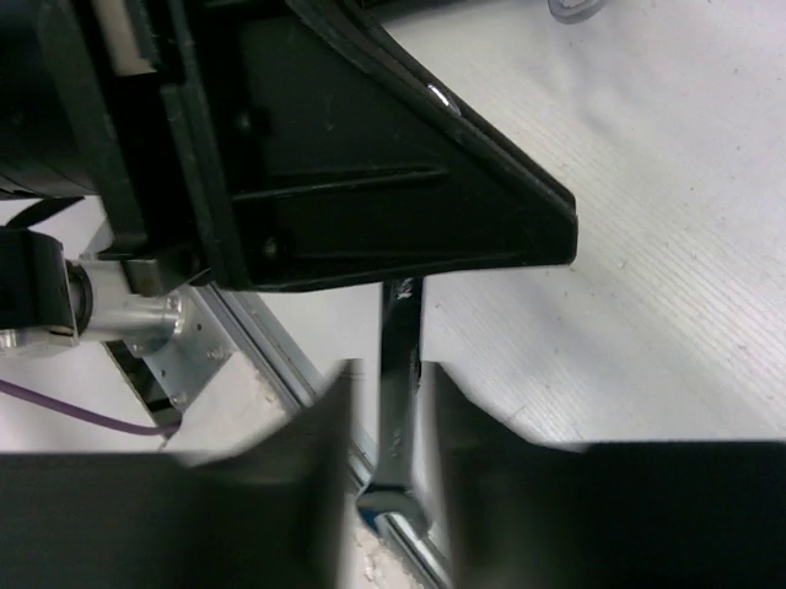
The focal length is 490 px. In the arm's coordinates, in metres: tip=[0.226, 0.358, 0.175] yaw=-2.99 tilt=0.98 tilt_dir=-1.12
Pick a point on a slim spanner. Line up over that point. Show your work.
Slim spanner: pixel (400, 325)
Going straight down, the gripper lands at: (508, 351)
Error right in the picture ≈ 0.010 m, ignoring height (the point only appears left of the landing spot because of the viewpoint)
Error up in the picture ≈ 0.015 m
Picture right, in the arm's axes = (cos(yaw), sin(yaw)) = (cos(-2.99), sin(-2.99)) = (-0.989, -0.151)
Picture up, in the arm's axes = (-sin(yaw), cos(yaw)) = (0.151, -0.989)
Move = error right × picture right + error up × picture up = 0.010 × (-0.989, -0.151) + 0.015 × (0.151, -0.989) = (-0.008, -0.016) m
Target = tip + move = (0.226, 0.358) + (-0.008, -0.016) = (0.218, 0.342) m
Length of the move = √((-0.008)² + (-0.016)²) = 0.018 m
Lined up to begin with (within 0.02 m)? 0.018 < 0.02, so yes
